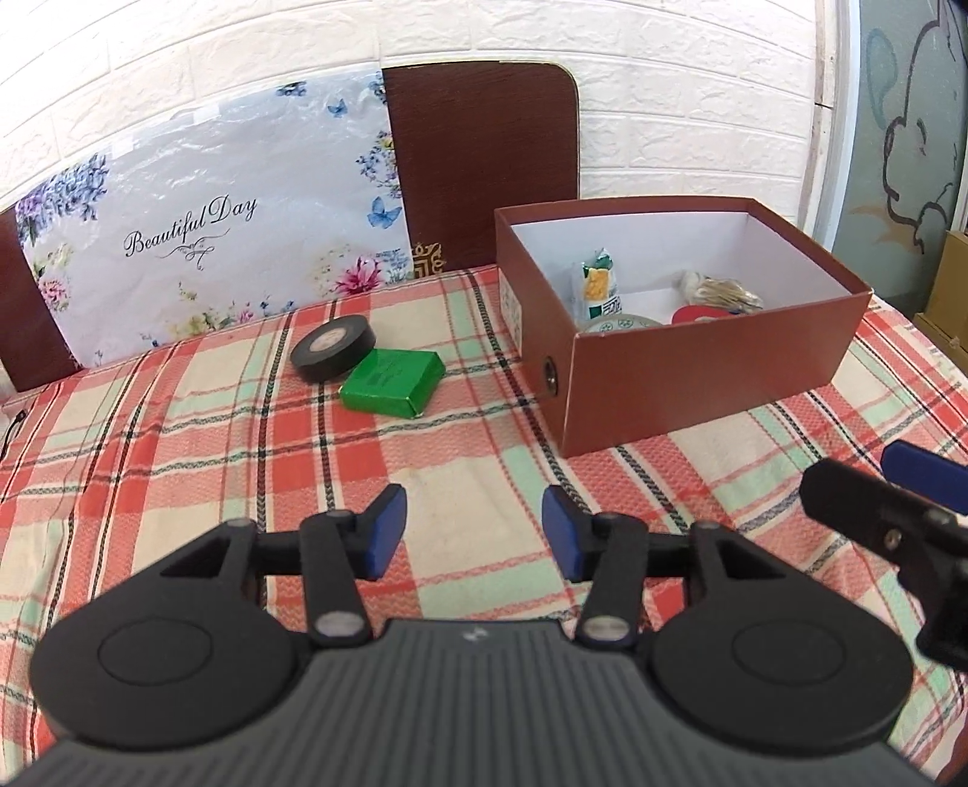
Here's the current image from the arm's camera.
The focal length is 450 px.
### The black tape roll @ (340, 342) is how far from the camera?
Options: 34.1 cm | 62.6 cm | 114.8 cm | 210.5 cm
34.1 cm

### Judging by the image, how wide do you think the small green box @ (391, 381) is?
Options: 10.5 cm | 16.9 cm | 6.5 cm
6.5 cm

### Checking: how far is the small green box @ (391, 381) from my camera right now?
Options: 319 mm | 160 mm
319 mm

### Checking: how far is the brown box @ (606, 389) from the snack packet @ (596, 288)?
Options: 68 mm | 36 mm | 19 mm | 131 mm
131 mm

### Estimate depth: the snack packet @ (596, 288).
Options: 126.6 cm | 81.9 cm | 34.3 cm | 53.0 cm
34.3 cm

